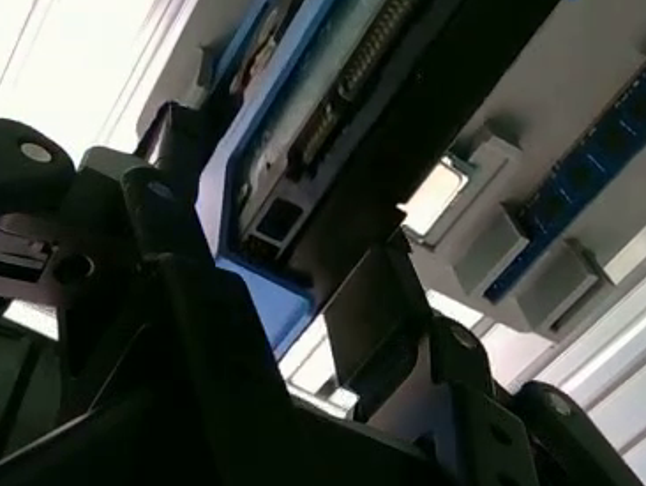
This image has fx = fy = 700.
The distance between the lens and the point at (x=237, y=394) is 7.7 centimeters.
Seen from the camera, the point at (x=285, y=287) lies at a depth of 12.4 centimeters.
From the lens, the point at (x=249, y=393) is about 7.8 centimeters away.
In the real scene, the point at (x=46, y=372) and the point at (x=249, y=393) are separated by 139.5 centimeters, point to point.
Between the point at (x=0, y=46) and the point at (x=232, y=151), the object deeper in the scene is the point at (x=0, y=46).
In camera coordinates, the point at (x=46, y=372) has a depth of 134.1 centimeters.
